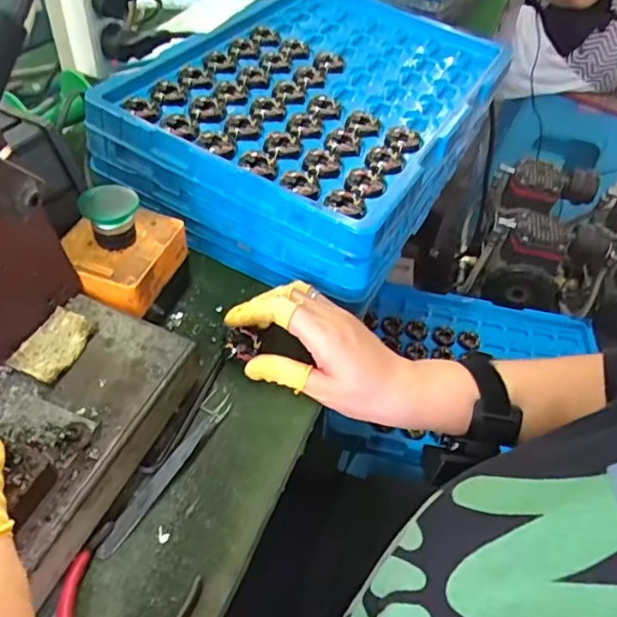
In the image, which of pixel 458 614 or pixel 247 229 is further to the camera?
pixel 247 229

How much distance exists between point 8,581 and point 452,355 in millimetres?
657

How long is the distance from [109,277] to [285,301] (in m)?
0.122

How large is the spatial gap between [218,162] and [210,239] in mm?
74

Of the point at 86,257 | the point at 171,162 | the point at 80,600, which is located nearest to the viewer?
the point at 80,600

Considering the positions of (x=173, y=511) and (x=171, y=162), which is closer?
(x=173, y=511)

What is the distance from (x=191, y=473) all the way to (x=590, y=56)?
1.337m

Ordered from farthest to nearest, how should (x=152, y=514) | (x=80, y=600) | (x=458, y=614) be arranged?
(x=152, y=514), (x=80, y=600), (x=458, y=614)

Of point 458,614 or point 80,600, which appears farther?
point 80,600

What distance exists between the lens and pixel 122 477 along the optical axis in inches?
12.81

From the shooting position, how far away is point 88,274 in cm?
37.4

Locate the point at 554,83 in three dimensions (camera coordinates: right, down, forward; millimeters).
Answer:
(584, -534, 1301)

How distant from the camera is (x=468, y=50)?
1.985ft

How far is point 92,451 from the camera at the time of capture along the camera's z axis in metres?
0.304

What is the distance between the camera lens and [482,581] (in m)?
0.215

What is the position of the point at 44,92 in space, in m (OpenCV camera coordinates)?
(-0.298, -0.244, 0.619)

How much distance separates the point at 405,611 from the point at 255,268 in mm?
293

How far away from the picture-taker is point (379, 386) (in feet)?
1.232

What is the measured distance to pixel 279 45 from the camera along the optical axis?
0.563 m

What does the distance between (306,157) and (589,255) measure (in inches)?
25.29

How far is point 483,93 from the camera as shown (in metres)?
0.566

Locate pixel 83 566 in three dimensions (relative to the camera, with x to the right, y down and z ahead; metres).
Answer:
(-0.126, 0.144, 0.308)

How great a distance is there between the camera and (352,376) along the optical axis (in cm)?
37.5
